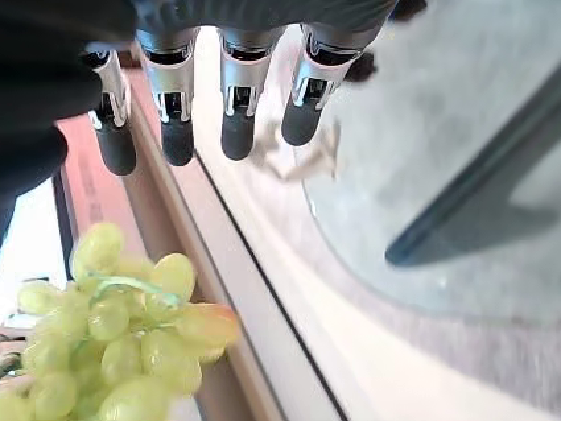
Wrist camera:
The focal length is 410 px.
Q1. Measure the straight-line distance from point (61, 99) to point (387, 164). Report lengths in millimetres. No need to be exact.
A1. 719

Q2. What is the distance between the camera and point (94, 393)? Report lengths in millimetres. No need to be exact.
A2. 100

Q3. For this photo, is point (54, 27) or point (499, 254) closer to the camera?
A3. point (54, 27)

Q4. When you look at this picture and think about how far things are from the camera, which would you say is nearer, point (61, 99) or point (330, 5)?
A4. point (61, 99)

